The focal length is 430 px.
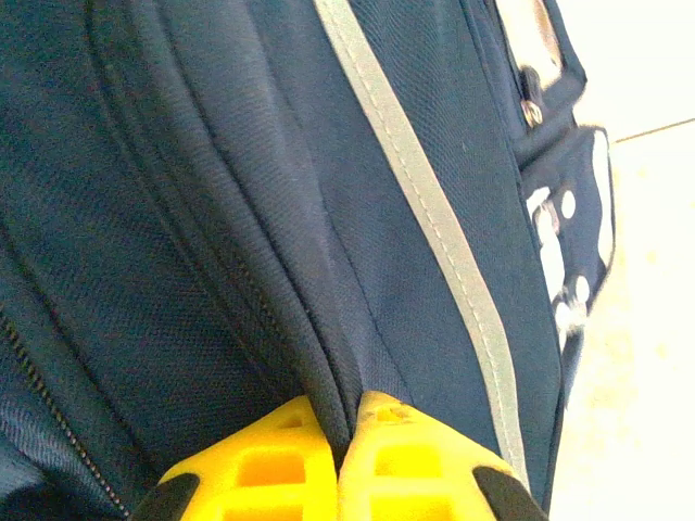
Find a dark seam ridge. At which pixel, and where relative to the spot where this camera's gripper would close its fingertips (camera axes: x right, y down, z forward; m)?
(326, 380), offset (-0.004, -0.014, -0.018)

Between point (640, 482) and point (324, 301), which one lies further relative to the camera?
point (640, 482)

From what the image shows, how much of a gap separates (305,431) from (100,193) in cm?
5.8

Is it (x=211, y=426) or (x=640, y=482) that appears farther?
(x=640, y=482)

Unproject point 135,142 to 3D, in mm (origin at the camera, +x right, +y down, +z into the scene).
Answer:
(-35, -20, 72)

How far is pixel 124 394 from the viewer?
87mm

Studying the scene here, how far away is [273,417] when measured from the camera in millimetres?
80

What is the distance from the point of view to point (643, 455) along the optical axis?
57.7 centimetres

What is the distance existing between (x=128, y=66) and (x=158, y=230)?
28 mm

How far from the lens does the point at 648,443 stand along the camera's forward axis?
0.60 meters

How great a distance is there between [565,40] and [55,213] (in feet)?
1.02

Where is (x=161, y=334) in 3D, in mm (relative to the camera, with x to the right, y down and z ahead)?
(-37, 15, 87)

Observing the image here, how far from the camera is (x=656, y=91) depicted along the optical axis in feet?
2.01

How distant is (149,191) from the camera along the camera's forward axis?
0.248 ft

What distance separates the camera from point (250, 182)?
2.78 inches

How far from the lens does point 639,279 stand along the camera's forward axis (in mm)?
663

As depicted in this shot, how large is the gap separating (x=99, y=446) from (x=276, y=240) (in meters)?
0.06

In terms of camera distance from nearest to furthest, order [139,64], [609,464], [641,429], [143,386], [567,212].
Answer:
[139,64] < [143,386] < [567,212] < [609,464] < [641,429]
